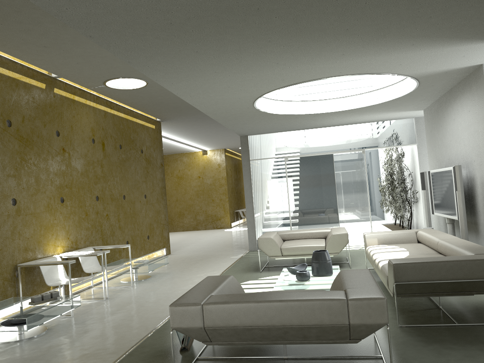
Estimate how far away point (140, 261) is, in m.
7.149
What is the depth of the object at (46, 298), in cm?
466.2
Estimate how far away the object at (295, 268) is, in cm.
553.0
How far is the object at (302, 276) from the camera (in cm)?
513.4
